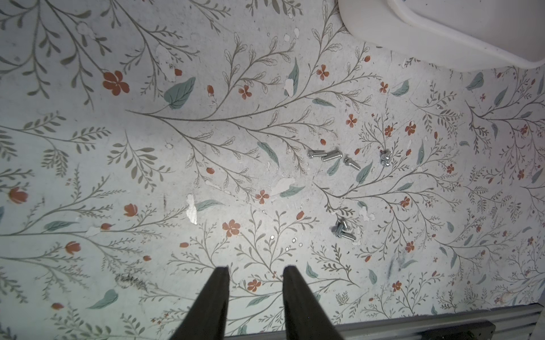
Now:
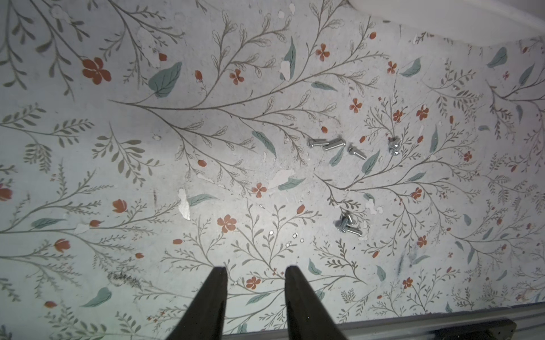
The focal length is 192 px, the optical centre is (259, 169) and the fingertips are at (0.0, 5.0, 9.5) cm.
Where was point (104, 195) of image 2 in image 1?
[117, 200]
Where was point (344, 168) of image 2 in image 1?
[340, 177]
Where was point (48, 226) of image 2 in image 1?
[60, 229]
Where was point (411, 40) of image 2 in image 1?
[401, 64]
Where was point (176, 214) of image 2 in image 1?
[184, 218]
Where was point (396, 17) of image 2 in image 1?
[388, 44]
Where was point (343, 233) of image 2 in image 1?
[338, 238]
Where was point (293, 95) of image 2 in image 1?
[295, 110]
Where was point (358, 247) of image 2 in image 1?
[352, 252]
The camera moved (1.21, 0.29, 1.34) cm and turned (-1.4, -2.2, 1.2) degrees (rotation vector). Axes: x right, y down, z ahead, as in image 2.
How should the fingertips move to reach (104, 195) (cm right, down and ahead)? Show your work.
Match in image 1: (117, 200)
Lens distortion: small
Without the rotation = (117, 200) rotated by (1.4, 2.2, -1.2) degrees = (129, 197)
Shift in x = 129 - 104 = 25 px
Pixels from centre = 129 - 259 = -130 px
Depth = (focal length × move right - pixels from centre × move ahead) / shift = (192 × 1.21 - (-130) × 1.34) / 25 = (232.32 - (-174.2)) / 25 = 406.52 / 25 = 16.3 cm
Right of the camera = (x - centre x) × depth / focal length = (104 - 259) × 16.3 / 192 = -13.2 cm
Down from the camera = (y - centre y) × depth / focal length = (195 - 169) × 16.3 / 192 = 2.2 cm
From the fingertips = (right, down, depth) - fingertips = (-13.2, 2.2, 16.3) - (0.0, 5.0, 9.5) = (-13.2, -2.8, 6.8) cm
Would closing now pinch that exact spot? no
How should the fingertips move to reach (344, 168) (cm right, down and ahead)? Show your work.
Match in image 1: (340, 177)
Lens distortion: small
Without the rotation = (340, 177) rotated by (1.4, 2.2, -1.2) degrees = (349, 171)
Shift in x = 349 - 344 = 5 px, too small to triangulate
Depth by eye ≈ 21.4 cm
Right of the camera = (x - centre x) × depth / focal length = (344 - 259) × 21.4 / 192 = 9.5 cm
Down from the camera = (y - centre y) × depth / focal length = (168 - 169) × 21.4 / 192 = -0.1 cm
From the fingertips = (right, down, depth) - fingertips = (9.5, -0.1, 21.4) - (0.0, 5.0, 9.5) = (9.5, -5.1, 11.9) cm
Would closing now pinch that exact spot? no
